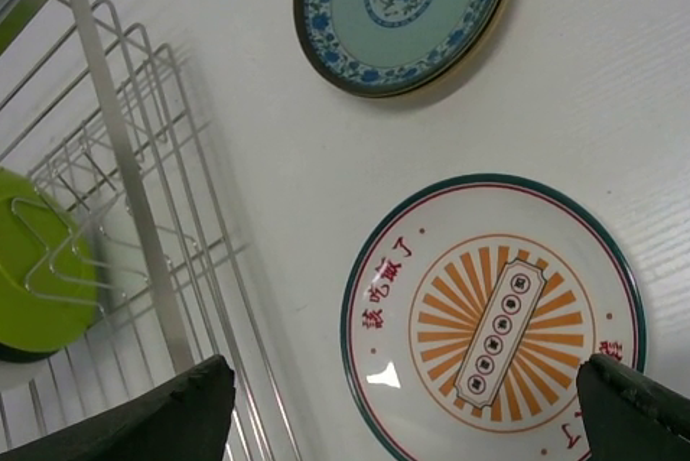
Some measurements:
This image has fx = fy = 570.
Along the approach axis only, how far from the fingertips to the blue-centred plate at <404, 0> in inches?

approximately 10.9 inches

How big is the sideways gap from the hand to the orange sunburst at <552, 338>, and which way in inches?

right: 3.2 inches

How much does the wrist need to advance for the fingertips to be even with the orange sunburst at <552, 338> in inches?

approximately 3.8 inches

